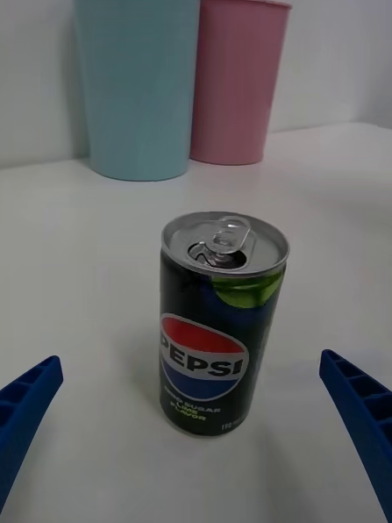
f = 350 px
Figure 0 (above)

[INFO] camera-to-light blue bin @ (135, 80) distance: 0.42 m.
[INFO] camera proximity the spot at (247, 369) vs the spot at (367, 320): The spot at (247, 369).
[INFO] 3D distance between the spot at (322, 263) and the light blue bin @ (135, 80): 0.31 m.
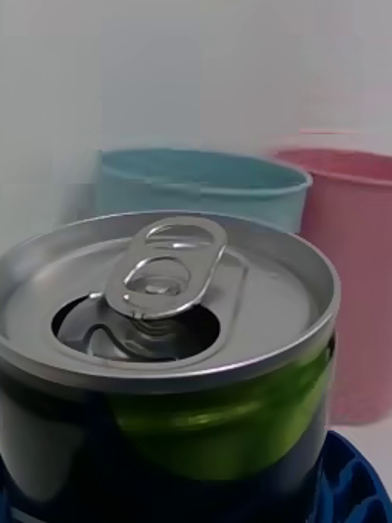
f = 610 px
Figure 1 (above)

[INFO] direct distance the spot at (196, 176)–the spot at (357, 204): 0.14 m.
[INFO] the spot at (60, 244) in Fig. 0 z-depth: 0.33 m.
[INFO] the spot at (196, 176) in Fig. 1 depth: 0.52 m.
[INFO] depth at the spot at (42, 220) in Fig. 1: 0.49 m.
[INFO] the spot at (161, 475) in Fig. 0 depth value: 0.16 m.
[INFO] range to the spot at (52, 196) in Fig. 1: 0.49 m.
